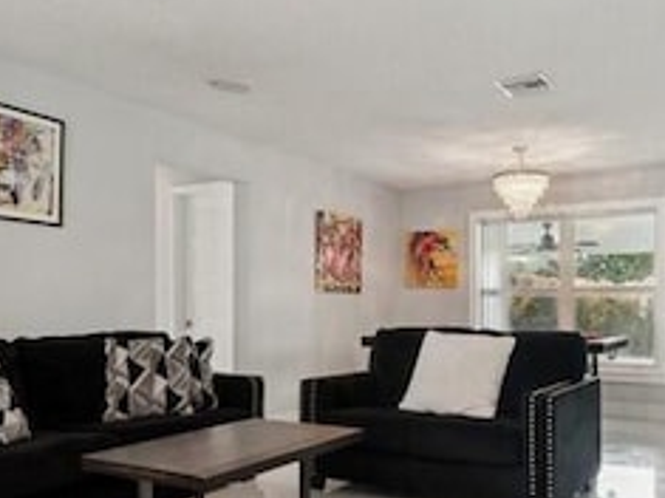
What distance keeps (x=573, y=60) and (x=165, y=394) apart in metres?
2.63

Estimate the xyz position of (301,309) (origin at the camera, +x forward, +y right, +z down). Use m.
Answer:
(6.09, -0.21, 0.52)

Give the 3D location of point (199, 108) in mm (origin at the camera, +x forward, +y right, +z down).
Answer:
(4891, -778, -833)

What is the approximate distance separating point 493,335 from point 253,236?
2351 millimetres

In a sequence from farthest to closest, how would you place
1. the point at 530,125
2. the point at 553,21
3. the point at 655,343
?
1. the point at 655,343
2. the point at 530,125
3. the point at 553,21

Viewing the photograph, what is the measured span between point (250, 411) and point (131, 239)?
4.48ft

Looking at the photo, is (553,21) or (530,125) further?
(530,125)

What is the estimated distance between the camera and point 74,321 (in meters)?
4.35

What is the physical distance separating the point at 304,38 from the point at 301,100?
1.01m

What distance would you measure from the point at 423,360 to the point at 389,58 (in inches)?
60.9

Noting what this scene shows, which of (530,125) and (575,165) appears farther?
(575,165)

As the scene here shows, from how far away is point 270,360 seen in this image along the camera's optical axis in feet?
18.9

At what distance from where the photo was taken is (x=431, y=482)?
11.2ft

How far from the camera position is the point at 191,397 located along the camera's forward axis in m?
3.96

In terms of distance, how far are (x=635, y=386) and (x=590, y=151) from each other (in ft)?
6.80

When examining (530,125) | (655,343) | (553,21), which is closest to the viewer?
(553,21)

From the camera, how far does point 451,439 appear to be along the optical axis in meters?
3.38

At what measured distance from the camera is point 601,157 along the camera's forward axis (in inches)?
225

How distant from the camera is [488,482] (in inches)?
128

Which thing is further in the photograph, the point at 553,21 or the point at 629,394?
the point at 629,394

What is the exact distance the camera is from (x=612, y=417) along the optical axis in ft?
19.7

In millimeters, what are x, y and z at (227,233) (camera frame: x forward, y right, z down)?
(5685, -725, -80)

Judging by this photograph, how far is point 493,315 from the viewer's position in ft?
22.8
